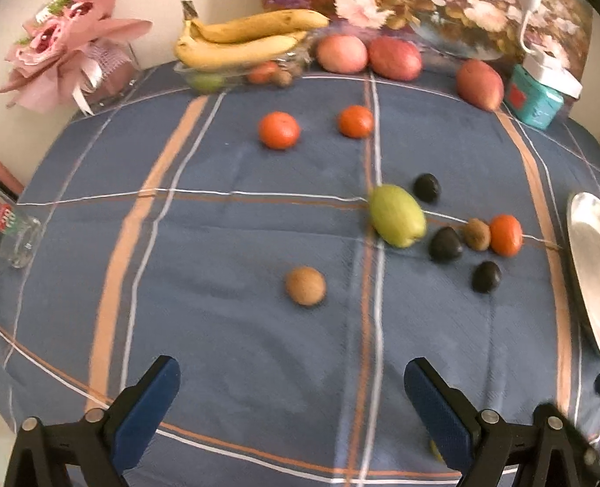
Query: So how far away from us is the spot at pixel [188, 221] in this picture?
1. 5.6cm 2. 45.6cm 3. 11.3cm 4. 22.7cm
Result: 4. 22.7cm
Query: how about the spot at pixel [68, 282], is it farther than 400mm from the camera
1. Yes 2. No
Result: 2. No
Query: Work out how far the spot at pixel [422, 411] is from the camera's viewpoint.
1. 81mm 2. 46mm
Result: 1. 81mm
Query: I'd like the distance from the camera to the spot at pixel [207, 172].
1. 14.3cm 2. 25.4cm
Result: 2. 25.4cm
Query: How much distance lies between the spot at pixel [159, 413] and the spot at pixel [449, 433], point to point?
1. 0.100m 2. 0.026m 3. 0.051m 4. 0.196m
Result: 1. 0.100m
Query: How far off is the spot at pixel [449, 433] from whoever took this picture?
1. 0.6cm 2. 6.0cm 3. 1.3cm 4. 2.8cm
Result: 2. 6.0cm
